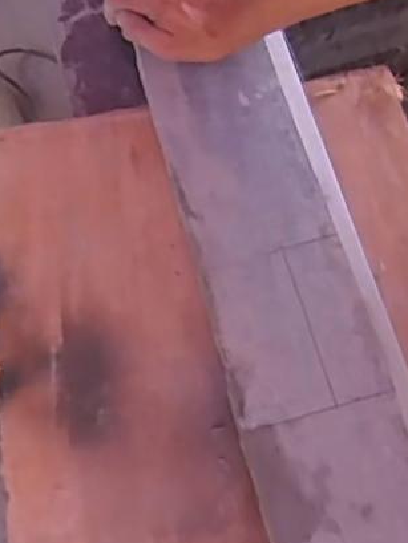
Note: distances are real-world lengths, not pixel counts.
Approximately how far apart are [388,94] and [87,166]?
11.18 inches

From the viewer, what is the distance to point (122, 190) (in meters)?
0.650

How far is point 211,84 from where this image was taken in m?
0.656

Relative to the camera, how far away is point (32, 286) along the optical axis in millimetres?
636

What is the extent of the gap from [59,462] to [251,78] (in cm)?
35.9

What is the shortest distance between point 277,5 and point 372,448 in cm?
34.6

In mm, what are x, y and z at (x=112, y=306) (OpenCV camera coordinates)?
(-77, 27, 634)

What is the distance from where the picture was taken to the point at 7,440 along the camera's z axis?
2.009 ft

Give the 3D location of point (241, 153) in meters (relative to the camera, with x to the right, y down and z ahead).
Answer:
(0.033, -0.104, 0.638)

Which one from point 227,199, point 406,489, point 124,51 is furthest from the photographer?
point 124,51

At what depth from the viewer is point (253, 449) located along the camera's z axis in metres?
0.576

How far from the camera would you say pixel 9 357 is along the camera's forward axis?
0.625 metres

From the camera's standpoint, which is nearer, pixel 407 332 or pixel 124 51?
pixel 407 332

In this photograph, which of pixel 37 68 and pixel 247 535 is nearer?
pixel 247 535

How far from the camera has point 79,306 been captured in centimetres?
63.5

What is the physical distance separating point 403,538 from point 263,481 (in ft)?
0.343

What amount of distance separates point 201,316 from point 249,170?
0.428ft

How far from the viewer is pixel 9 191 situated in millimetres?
650

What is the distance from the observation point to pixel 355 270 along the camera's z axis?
60.9 centimetres

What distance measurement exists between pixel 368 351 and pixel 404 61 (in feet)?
5.141

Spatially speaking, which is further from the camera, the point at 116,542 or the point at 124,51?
the point at 124,51

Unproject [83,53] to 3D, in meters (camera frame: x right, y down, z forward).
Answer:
(-0.120, -0.215, 0.705)

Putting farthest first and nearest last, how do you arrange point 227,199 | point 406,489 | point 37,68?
point 37,68 > point 227,199 > point 406,489
